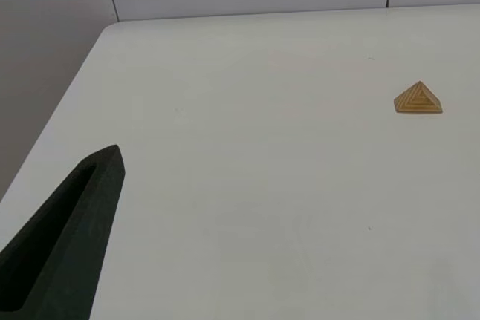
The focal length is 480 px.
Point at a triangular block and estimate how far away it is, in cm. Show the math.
Pixel: (414, 101)
Edges: (397, 96), (435, 96)
Apparent size = 435 - 397 = 38 px
True size ≈ 3.9 cm
Depth = focal length * true size / apparent size = 480 * 3.9 / 38 = 49.3 cm
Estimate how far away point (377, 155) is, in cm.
45.0
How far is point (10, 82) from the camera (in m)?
0.782
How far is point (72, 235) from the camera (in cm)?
8.6
